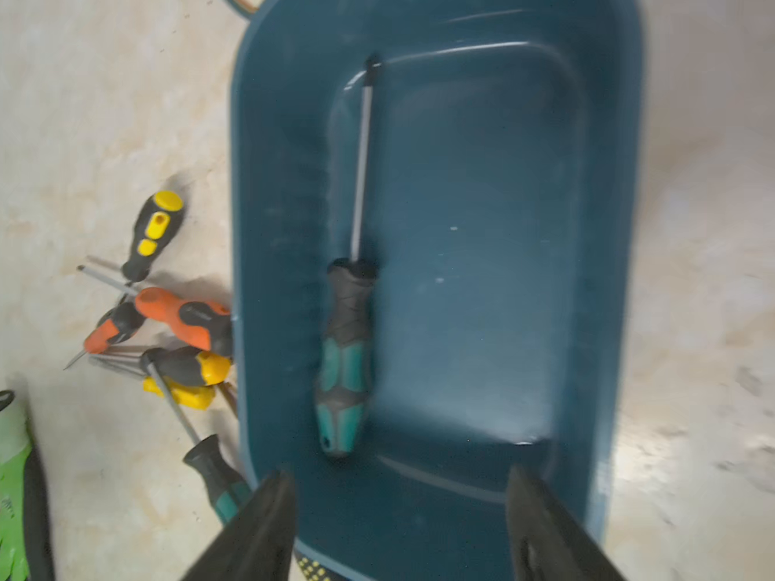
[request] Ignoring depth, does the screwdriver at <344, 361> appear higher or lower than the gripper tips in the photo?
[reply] higher
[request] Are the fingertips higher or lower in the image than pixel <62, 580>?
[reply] higher
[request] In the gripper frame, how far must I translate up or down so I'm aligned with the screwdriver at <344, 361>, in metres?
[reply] down: 0.053m
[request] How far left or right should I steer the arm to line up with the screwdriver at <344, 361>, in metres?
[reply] left: 0.032m
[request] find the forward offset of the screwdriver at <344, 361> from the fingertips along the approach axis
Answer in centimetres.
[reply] 9.9cm
